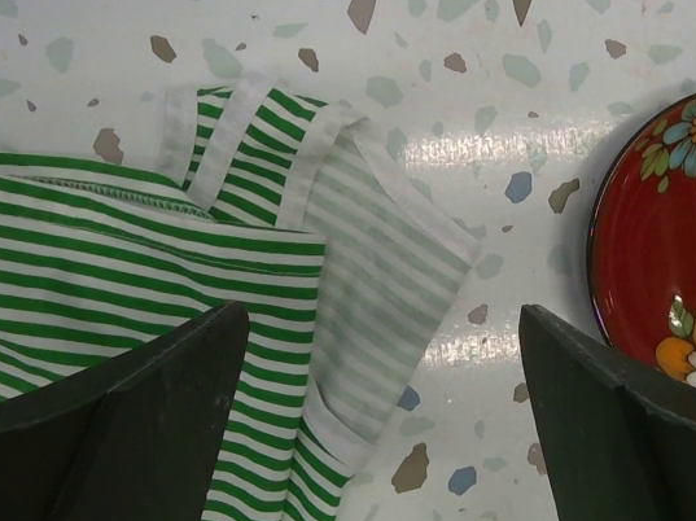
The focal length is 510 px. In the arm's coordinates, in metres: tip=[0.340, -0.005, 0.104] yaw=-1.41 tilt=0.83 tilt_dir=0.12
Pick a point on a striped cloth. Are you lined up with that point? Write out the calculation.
Striped cloth: pixel (106, 258)
Where the gripper would land, going straight down: (381, 283)
Error right in the picture: about -0.117 m
Error up in the picture: about 0.012 m
Picture right, in the arm's axes = (cos(yaw), sin(yaw)) = (cos(-1.41), sin(-1.41)) = (0.160, -0.987)
Picture up, in the arm's axes = (-sin(yaw), cos(yaw)) = (0.987, 0.160)
Move = error right * picture right + error up * picture up = -0.117 * (0.160, -0.987) + 0.012 * (0.987, 0.160) = (-0.007, 0.117) m
Target = tip + move = (0.340, -0.005) + (-0.007, 0.117) = (0.333, 0.112) m
Distance to move = sqrt((-0.007)^2 + 0.117^2) = 0.117 m
Lined up (within 0.02 m)? 0.117 >= 0.02, so no
